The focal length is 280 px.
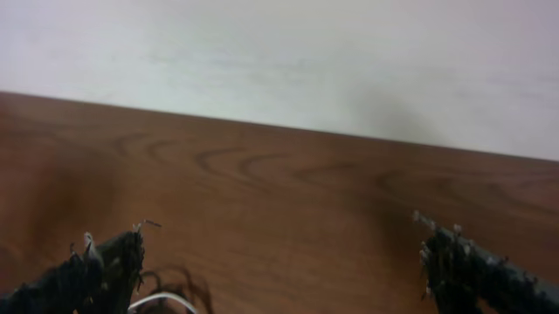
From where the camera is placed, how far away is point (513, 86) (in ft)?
1.239

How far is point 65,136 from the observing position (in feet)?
2.080

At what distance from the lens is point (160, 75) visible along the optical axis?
0.553m

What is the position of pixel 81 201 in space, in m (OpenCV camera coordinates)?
(-0.360, 0.086, 0.517)

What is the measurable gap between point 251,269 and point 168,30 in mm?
401

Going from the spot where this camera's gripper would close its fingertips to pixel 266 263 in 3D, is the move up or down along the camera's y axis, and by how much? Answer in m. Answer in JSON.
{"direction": "down", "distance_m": 0.123}

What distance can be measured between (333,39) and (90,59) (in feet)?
1.621

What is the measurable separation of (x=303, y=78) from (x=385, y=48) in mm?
133

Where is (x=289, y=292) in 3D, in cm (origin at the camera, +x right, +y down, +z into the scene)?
(1.7, 18.7, 38.4)

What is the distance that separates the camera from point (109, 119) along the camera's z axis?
25.69 inches

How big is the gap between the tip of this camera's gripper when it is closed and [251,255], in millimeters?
348

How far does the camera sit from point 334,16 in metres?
0.370

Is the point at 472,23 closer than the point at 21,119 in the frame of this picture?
Yes

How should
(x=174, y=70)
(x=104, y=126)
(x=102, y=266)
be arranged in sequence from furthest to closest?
(x=104, y=126)
(x=174, y=70)
(x=102, y=266)

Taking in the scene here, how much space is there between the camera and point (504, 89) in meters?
0.384

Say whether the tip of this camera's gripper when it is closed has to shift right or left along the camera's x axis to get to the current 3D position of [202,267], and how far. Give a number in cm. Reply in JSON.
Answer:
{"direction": "left", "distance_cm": 11.1}

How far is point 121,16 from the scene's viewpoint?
46.6cm

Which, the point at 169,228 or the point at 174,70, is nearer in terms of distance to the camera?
the point at 169,228

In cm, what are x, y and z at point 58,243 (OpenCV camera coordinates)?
(-36.6, 14.8, 47.0)

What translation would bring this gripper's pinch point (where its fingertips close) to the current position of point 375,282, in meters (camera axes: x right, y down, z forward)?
(0.132, 0.136, 0.284)

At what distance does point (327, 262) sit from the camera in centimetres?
40.2

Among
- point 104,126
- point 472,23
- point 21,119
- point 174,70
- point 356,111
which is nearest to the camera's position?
point 472,23

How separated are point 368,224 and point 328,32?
0.936 feet

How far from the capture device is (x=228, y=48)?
1.499 feet

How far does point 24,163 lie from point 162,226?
1.258 feet

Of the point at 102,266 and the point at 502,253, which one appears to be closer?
the point at 102,266

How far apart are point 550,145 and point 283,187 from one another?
1.376 feet
